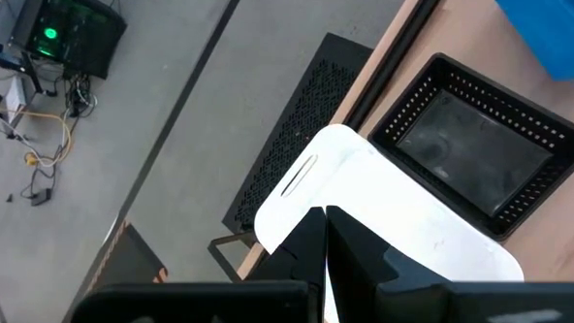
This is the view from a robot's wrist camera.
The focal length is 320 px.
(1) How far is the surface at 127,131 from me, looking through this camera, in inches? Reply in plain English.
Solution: In camera coordinates, the surface at 127,131 has a depth of 84.6 in.
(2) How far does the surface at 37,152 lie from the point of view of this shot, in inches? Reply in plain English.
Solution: Looking through the camera, the surface at 37,152 is about 107.4 in away.
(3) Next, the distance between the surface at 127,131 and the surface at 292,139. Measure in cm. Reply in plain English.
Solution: The actual distance between the surface at 127,131 and the surface at 292,139 is close to 172.4 cm.
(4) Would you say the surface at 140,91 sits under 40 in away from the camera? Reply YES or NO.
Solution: NO
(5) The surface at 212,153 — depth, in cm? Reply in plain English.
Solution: The depth of the surface at 212,153 is 173.5 cm.
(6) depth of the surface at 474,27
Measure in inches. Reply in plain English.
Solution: The surface at 474,27 has a depth from the camera of 15.3 in.
